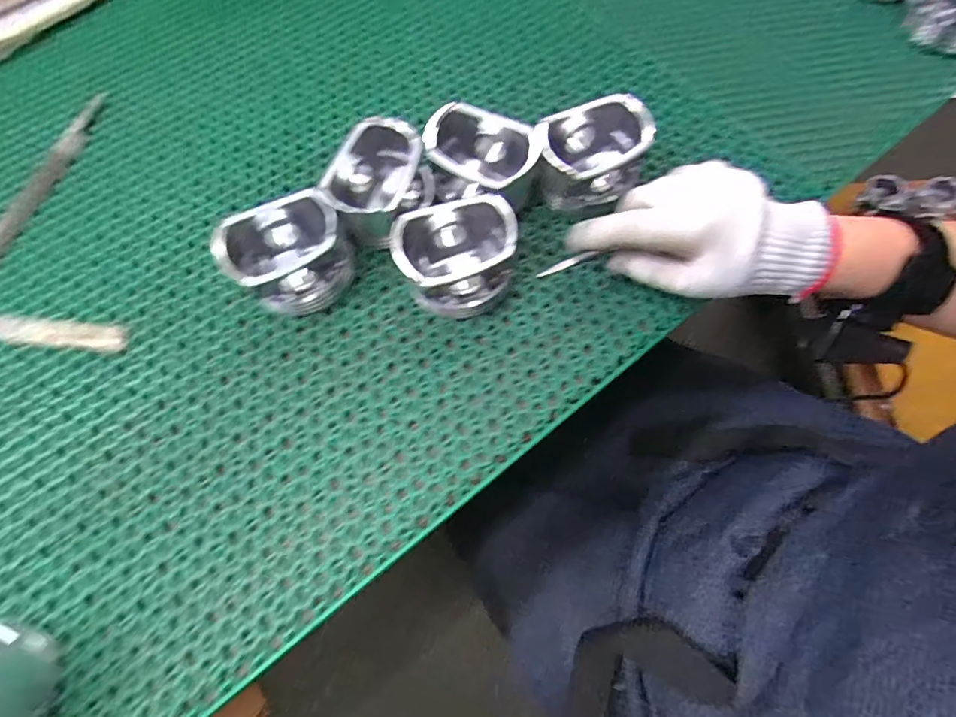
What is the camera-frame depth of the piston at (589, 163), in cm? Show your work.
Edge pixels: (596, 99), (596, 214)
Real span across the line of sight ≈ 8.5 cm
Span in pixels = 214 - 99 = 115 px
Focal length ≈ 470 px
Distance = focal length * real span / span in pixels = 470 * 8.5 / 115 = 34.7 cm
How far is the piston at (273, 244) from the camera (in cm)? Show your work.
Edge pixels: (223, 274), (345, 229)
Real span across the line of sight ≈ 8.9 cm
Span in pixels = sqrt((345 - 223)^2 + (274 - 229)^2) = 130 px
Distance = focal length * real span / span in pixels = 470 * 8.9 / 130 = 32.2 cm
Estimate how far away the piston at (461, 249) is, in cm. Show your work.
Edge pixels: (388, 247), (517, 247)
Real span across the line of sight ≈ 8.8 cm
Span in pixels = 517 - 388 = 129 px
Distance = focal length * real span / span in pixels = 470 * 8.8 / 129 = 32.1 cm
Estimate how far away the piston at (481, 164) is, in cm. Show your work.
Edge pixels: (423, 153), (540, 153)
Real span across the line of sight ≈ 8.6 cm
Span in pixels = 540 - 423 = 117 px
Distance = focal length * real span / span in pixels = 470 * 8.6 / 117 = 34.5 cm
